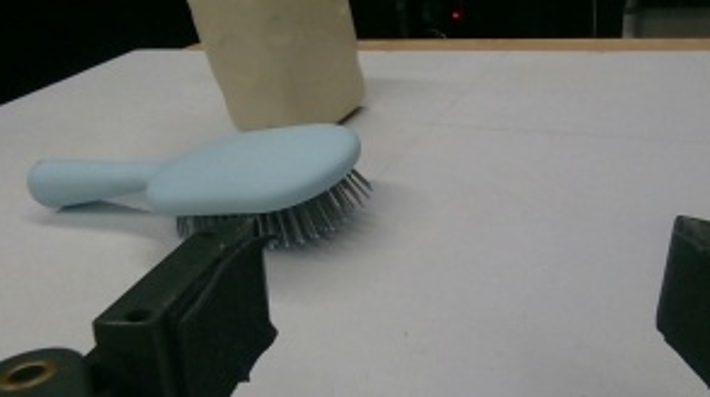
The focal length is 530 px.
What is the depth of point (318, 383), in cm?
18.4
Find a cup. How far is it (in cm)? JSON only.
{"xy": [270, 6], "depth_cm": 30.0}
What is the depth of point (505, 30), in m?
1.748
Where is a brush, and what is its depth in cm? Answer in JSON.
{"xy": [277, 177], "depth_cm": 22.6}
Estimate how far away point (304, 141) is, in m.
0.254
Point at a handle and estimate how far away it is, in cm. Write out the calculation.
Location: (66, 182)
Edge pixels: (93, 160), (93, 199)
Apparent size = 199 − 160 = 39 px
True size ≈ 2.2 cm
Distance = focal length × true size ÷ apparent size = 530 × 2.2 ÷ 39 = 29.9 cm
